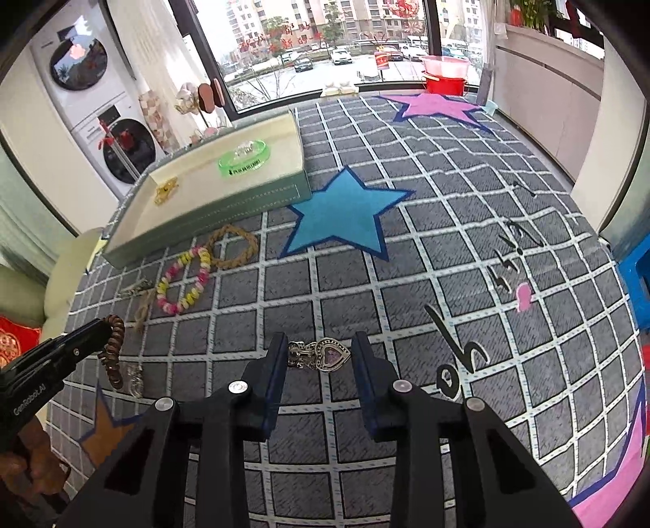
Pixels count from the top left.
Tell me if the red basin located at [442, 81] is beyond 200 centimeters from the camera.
No.
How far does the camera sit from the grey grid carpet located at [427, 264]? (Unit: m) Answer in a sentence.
The range from the camera to the grey grid carpet located at [427, 264] is 0.174 meters.
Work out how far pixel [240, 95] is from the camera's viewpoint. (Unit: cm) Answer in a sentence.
Looking through the camera, pixel [240, 95] is about 161.6 centimeters away.
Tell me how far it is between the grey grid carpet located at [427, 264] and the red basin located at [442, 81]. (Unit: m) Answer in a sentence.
A string stretched from the grey grid carpet located at [427, 264] to the red basin located at [442, 81] would measure 1.819 meters.
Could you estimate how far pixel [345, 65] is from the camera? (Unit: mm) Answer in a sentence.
The depth of pixel [345, 65] is 1419 millimeters.
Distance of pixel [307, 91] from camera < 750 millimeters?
No.
